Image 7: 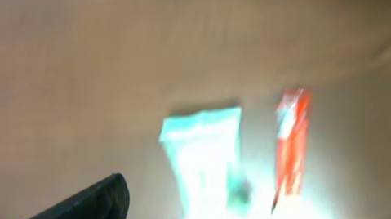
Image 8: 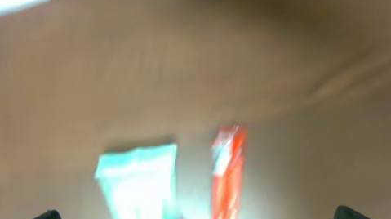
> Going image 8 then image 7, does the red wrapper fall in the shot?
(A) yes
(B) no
(B) no
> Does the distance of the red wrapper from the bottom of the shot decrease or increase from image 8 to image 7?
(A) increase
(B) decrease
(A) increase
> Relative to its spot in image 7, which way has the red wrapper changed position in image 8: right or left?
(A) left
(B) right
(A) left
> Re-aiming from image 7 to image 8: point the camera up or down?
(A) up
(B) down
(A) up
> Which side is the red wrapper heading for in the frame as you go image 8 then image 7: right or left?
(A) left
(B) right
(B) right
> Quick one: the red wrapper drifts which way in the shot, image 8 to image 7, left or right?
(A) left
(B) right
(B) right
